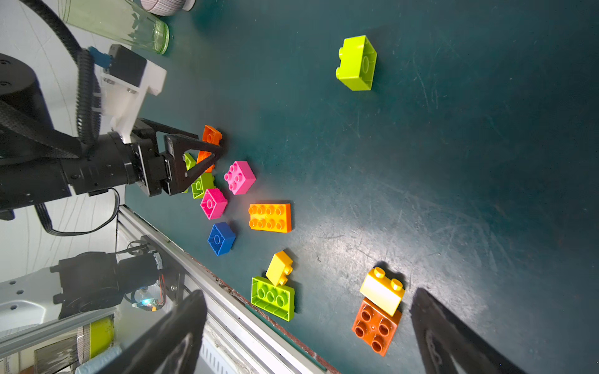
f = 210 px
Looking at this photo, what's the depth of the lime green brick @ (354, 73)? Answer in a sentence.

The camera is separated from the lime green brick @ (354, 73) by 17.7 cm.

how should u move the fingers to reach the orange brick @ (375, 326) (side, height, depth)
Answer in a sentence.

For the tool tip to get to the orange brick @ (375, 326), move it 5.9 cm right, 9.6 cm down and 4.8 cm forward.

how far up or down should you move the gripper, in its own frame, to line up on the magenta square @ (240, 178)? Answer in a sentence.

The up/down offset of the magenta square @ (240, 178) from the tool axis, in the gripper frame, is 3.2 cm down.

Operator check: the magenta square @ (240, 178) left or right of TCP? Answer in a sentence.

To line up with the magenta square @ (240, 178), the gripper must shift left.

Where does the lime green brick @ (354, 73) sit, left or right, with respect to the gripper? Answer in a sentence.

The side of the gripper that the lime green brick @ (354, 73) is on is the right.

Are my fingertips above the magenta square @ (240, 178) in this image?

No.

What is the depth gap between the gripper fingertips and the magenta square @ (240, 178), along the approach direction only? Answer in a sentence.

The fingertips would draw even with the magenta square @ (240, 178) after a forward move of 18.9 cm.

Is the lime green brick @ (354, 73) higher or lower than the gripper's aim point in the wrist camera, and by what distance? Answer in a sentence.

The up/down offset of the lime green brick @ (354, 73) from the tool axis, in the gripper's own frame, is 8.5 cm up.

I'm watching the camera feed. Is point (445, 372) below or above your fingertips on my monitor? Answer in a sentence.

In the image, point (445, 372) is below the fingertips.

